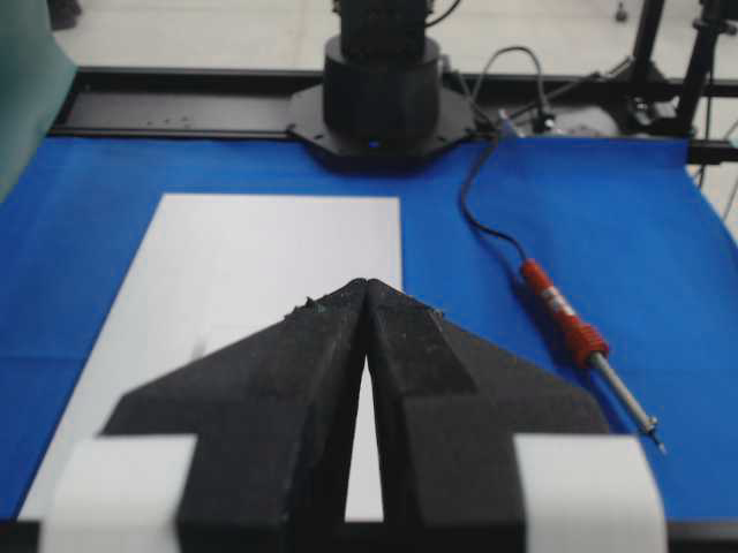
distance camera the surface at x=228, y=141
Report lengths in cm.
Answer: 77.4 centimeters, roughly.
Distance of the surface at x=424, y=263 from the lens (cm)?
Answer: About 61.1 centimeters.
Which one is less deep in the scene, the surface at x=266, y=106 or the surface at x=201, y=209?
Answer: The surface at x=201, y=209 is the nearer one.
Tell me how far into the scene the surface at x=663, y=395 sits, measured from the camera. Report lengths in cm.
Answer: That's 50.3 centimeters.
In this picture, how far from the camera is the surface at x=172, y=149 (cm)?
Answer: It's 76.8 centimeters away.
Give the depth of the surface at x=727, y=250 relative to the camera. Report lengths in cm.
Answer: That's 63.1 centimeters.
